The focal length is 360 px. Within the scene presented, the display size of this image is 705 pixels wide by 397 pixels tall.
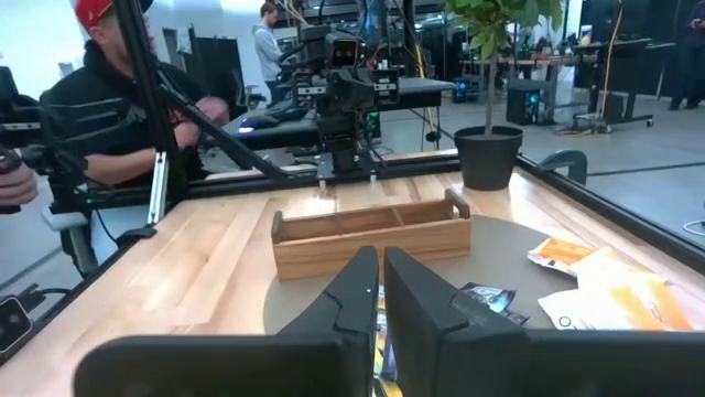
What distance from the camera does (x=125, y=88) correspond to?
77.8cm

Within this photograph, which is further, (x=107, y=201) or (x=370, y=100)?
(x=107, y=201)

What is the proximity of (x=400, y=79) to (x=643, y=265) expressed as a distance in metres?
1.20

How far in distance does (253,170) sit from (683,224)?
8.249 ft

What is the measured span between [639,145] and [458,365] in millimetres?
4508

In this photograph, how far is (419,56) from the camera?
146.9cm

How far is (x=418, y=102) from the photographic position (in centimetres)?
110.2

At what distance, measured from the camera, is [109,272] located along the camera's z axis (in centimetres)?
50.2

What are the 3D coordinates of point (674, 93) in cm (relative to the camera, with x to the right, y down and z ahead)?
(366.4, -121.1, 398.6)

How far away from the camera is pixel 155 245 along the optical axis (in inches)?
22.49

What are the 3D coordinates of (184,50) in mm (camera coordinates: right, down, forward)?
(-2130, -1946, 4590)

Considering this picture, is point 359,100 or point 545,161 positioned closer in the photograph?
point 359,100

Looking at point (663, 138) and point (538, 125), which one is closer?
point (663, 138)

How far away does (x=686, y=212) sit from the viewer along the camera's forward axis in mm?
2191

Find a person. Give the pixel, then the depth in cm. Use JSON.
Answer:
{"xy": [105, 105], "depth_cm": 76.1}

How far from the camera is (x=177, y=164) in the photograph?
0.74m

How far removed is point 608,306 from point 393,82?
461mm

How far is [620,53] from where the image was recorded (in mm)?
3960
